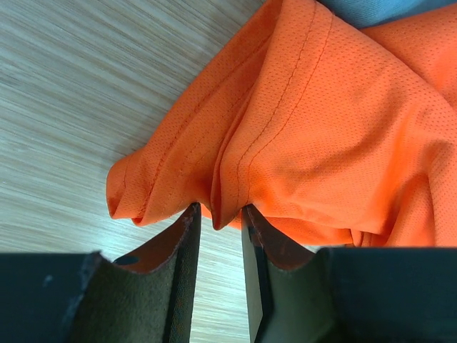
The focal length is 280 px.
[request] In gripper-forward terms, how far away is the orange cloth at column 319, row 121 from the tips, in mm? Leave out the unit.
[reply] 15
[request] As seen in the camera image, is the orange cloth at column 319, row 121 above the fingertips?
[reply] yes
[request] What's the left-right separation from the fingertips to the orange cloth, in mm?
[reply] 44 to the right
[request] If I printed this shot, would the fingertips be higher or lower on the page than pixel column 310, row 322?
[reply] higher
